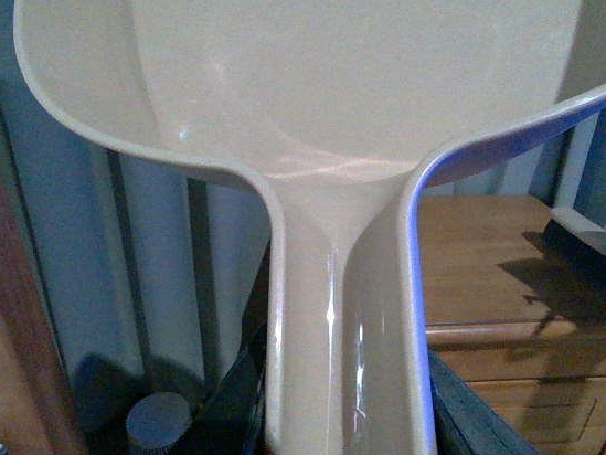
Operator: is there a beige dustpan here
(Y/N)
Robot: Y
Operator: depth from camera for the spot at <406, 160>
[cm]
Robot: 16.9 cm
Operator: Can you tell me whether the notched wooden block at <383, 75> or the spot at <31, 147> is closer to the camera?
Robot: not in frame
